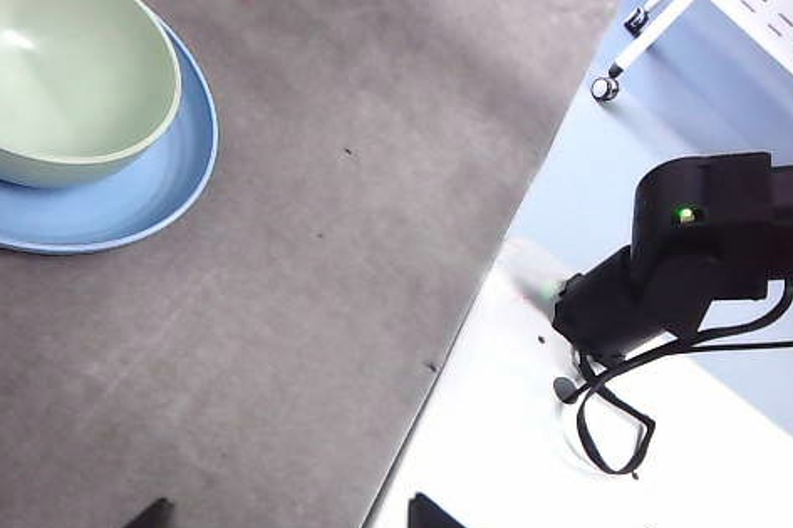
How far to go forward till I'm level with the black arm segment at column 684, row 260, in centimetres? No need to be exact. about 30 centimetres
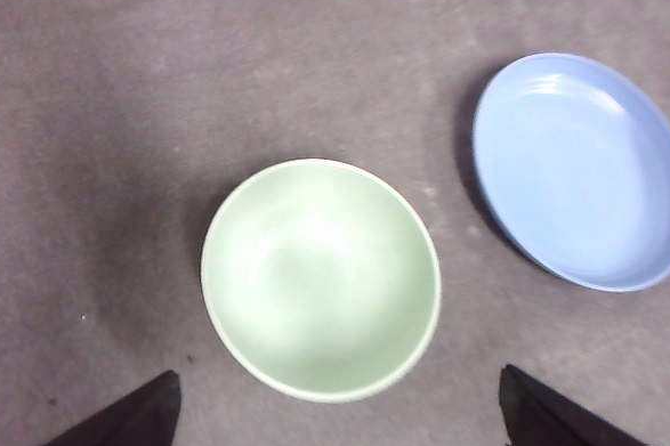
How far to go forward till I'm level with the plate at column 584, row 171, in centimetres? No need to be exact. about 32 centimetres
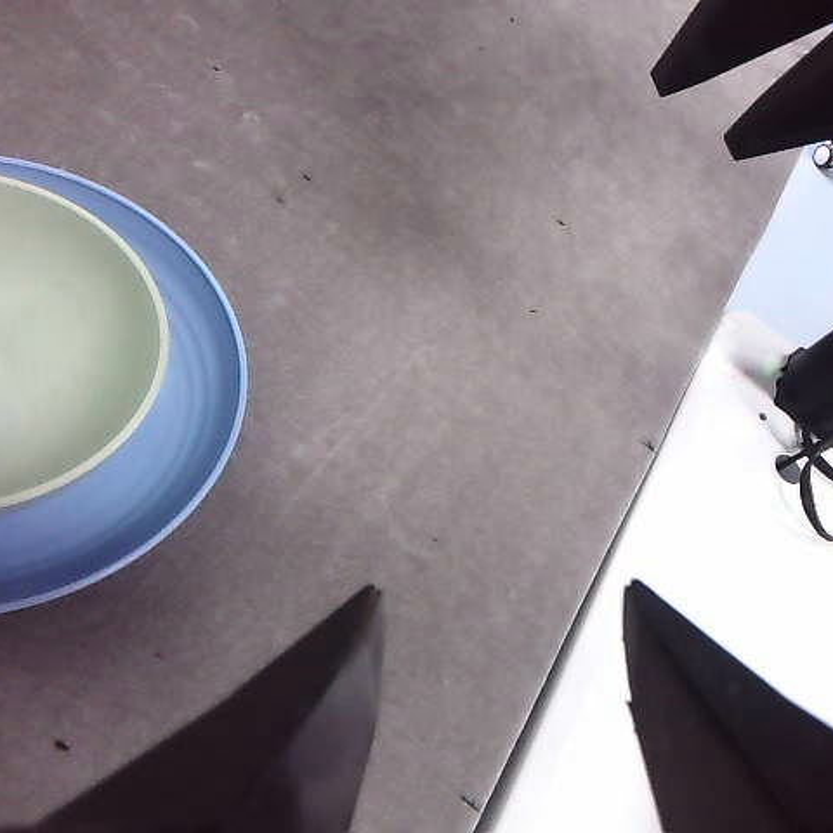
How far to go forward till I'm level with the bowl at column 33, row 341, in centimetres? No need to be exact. about 19 centimetres
